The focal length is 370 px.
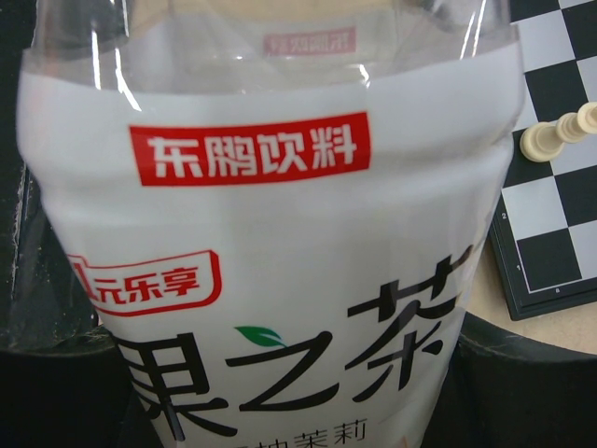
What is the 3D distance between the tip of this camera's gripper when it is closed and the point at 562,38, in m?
0.248

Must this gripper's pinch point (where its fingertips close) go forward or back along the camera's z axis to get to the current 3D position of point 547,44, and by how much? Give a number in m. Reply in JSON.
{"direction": "forward", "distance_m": 0.096}

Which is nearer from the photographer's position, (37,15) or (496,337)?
(496,337)

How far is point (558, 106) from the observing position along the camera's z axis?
0.799 ft

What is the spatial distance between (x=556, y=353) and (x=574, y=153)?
234 mm

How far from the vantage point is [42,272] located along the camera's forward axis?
270 mm

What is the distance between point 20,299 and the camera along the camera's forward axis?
26.9 cm

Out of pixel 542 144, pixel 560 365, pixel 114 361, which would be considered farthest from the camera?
pixel 542 144

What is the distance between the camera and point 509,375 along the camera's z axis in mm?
55

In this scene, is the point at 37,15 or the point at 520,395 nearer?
the point at 520,395

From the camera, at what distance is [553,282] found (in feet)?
0.787

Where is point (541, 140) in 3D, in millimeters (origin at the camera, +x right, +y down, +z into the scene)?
(147, -56, 227)

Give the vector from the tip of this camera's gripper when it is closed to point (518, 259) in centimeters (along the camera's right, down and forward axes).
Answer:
(14.2, 0.2, 9.2)

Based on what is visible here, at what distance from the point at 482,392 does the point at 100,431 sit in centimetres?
6.8

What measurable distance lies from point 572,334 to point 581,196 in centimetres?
9.8

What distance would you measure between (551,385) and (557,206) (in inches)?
9.41

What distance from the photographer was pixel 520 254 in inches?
9.51

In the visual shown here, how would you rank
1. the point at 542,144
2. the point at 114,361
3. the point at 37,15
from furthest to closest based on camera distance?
the point at 37,15 → the point at 542,144 → the point at 114,361

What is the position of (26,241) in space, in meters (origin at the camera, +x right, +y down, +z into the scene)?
(-0.208, 0.009, 0.271)

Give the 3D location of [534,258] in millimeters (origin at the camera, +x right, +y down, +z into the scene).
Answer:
(151, 19, 241)

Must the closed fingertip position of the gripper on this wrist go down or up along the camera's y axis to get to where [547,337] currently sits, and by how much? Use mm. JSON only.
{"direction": "down", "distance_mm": 59}

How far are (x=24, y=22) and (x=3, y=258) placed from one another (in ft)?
0.584

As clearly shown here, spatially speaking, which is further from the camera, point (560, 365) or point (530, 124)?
point (530, 124)

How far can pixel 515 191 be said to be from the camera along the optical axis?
0.797ft

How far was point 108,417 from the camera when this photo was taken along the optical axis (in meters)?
0.065

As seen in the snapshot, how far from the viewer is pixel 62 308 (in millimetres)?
269

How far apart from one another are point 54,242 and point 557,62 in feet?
1.243
